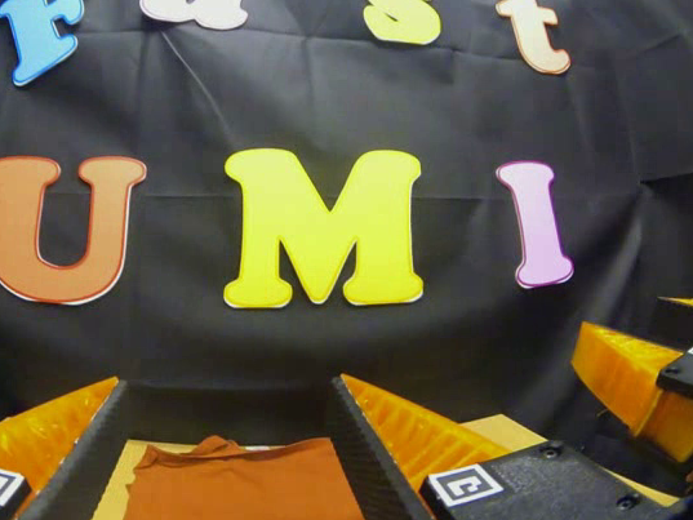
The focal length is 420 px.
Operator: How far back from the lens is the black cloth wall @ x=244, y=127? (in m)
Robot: Maybe 0.629 m.
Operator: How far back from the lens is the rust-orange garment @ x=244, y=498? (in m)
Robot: Maybe 0.545 m.
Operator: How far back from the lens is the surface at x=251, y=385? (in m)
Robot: Maybe 0.641 m.
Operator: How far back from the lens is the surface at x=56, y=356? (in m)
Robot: Maybe 0.555 m.
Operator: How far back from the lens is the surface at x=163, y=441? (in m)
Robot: Maybe 0.642 m.
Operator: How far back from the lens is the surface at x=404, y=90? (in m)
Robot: Maybe 0.705 m.
